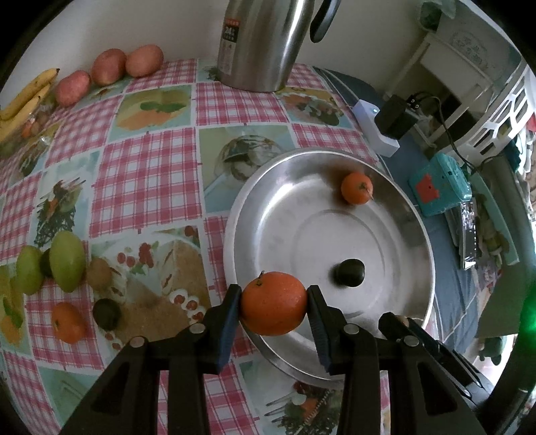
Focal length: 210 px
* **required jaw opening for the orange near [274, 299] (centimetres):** 3.6
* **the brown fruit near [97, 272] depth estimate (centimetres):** 12.1
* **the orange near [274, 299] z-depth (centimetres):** 10.3
